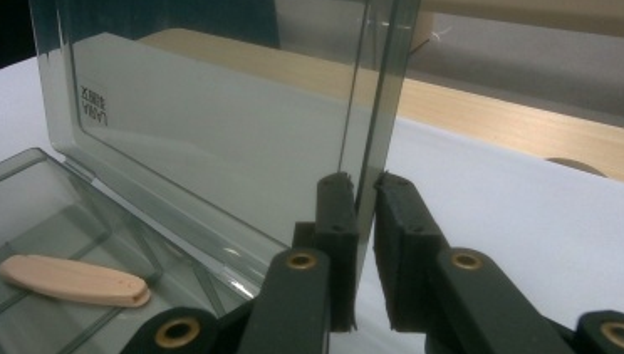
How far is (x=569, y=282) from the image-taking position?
0.154 meters

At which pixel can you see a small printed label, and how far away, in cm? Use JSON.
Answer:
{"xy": [96, 103], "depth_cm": 19.8}

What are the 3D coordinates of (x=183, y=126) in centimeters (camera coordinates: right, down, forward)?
(-5.8, -2.3, 16.8)

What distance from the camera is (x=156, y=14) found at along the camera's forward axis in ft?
0.541

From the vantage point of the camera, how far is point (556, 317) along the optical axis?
0.142m

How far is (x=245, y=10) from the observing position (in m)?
0.119

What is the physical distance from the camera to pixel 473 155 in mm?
225

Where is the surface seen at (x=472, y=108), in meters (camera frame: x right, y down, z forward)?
(0.135, -0.058, 0.301)

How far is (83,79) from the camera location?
0.198 m

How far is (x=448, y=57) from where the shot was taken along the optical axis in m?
1.748

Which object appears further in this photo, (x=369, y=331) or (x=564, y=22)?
(x=564, y=22)

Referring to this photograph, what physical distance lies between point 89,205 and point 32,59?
0.326 m

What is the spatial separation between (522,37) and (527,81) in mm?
493

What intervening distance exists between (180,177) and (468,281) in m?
0.149

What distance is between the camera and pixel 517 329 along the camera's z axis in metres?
0.050

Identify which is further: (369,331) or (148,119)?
(148,119)

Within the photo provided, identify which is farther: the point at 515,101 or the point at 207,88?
the point at 515,101

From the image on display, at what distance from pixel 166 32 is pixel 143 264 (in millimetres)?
111
